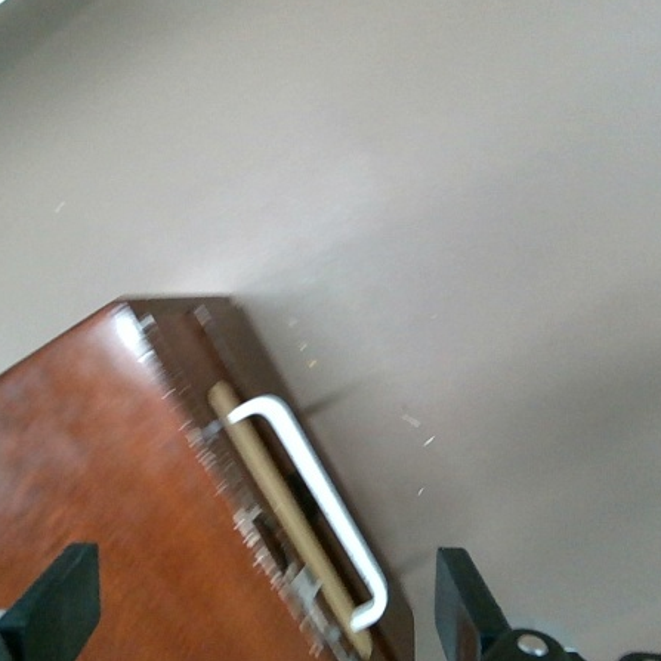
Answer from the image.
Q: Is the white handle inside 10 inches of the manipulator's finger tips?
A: Yes
